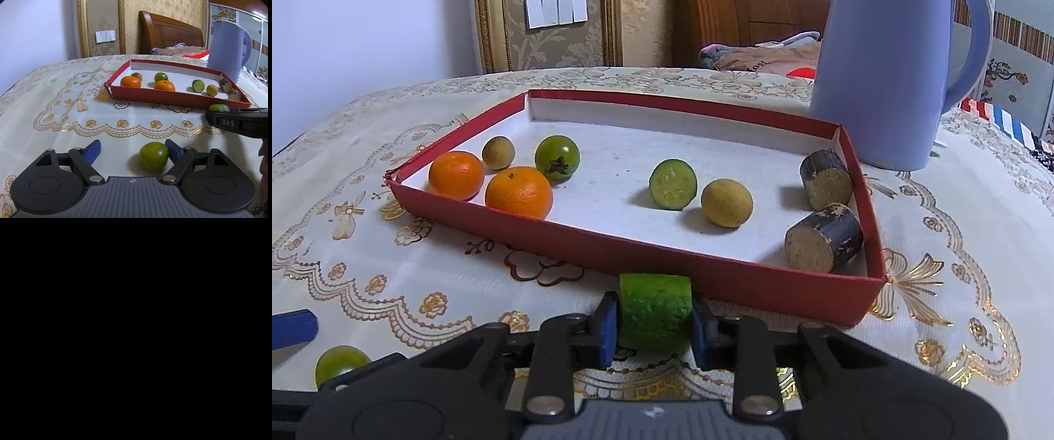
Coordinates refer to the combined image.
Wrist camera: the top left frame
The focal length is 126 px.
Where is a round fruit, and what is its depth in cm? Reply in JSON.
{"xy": [153, 156], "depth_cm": 12.0}
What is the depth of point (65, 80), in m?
0.353
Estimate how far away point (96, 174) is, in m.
0.063
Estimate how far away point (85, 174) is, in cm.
6.2
